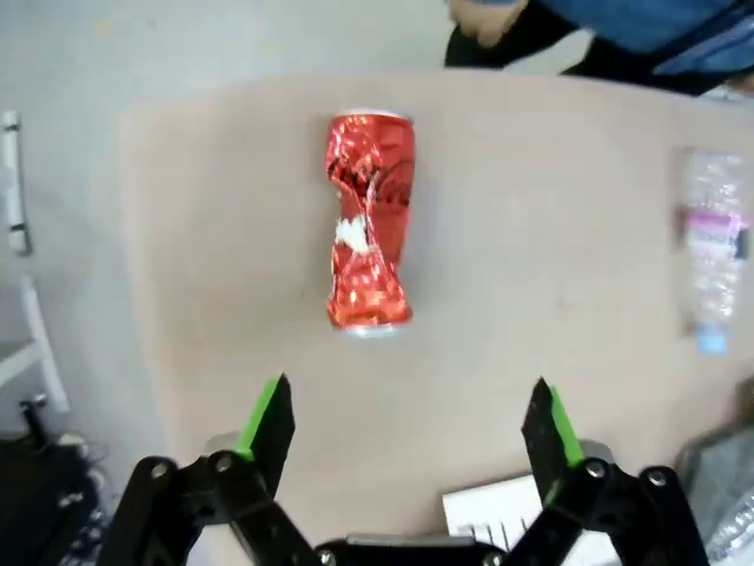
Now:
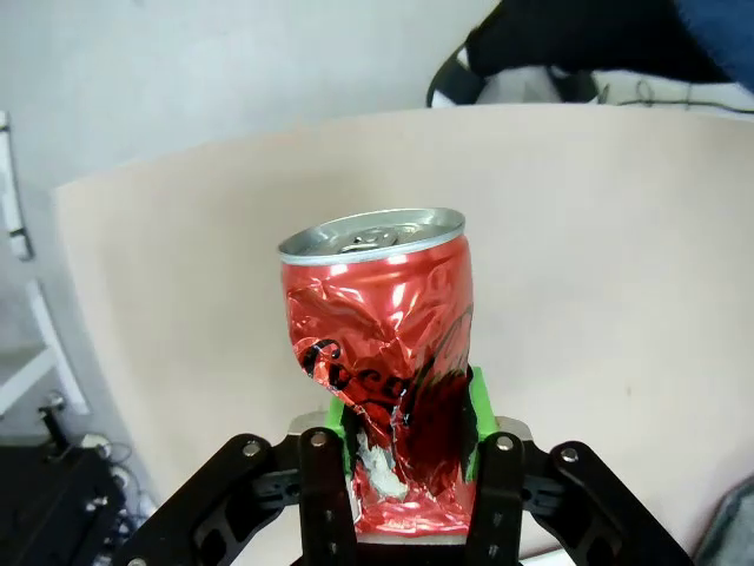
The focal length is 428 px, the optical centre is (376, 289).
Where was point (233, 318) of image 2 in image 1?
[244, 211]
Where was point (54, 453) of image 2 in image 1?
[33, 447]
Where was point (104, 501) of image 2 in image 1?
[79, 497]
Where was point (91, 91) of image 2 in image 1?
[102, 98]
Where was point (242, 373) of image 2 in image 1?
[244, 258]
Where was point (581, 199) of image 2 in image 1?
[504, 135]
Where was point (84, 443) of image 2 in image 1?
[62, 441]
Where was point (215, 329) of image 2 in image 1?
[228, 220]
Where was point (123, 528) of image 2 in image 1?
[94, 533]
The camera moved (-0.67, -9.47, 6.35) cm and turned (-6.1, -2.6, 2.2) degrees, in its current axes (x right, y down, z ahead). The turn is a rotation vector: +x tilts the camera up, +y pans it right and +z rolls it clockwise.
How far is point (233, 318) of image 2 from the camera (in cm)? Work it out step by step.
Match in image 1: (244, 211)
Lens distortion: small
Corrected for the turn = (244, 211) rotated by (6.1, 2.6, -2.2) degrees = (258, 169)
Shift in y = 169 − 318 = -149 px
Pixels from centre = 169 − 289 = -120 px
Depth = (focal length × move down − pixels from centre × move ahead) / shift = (428 × (-9.47) − (-120) × 6.35) / (-149) = (-4053.16 − (-762)) / (-149) = -3291.16 / (-149) = 22.1 cm
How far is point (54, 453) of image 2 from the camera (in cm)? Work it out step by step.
Match in image 1: (33, 447)
Lens distortion: too large to triangulate
Estimated depth ≈ 110.3 cm
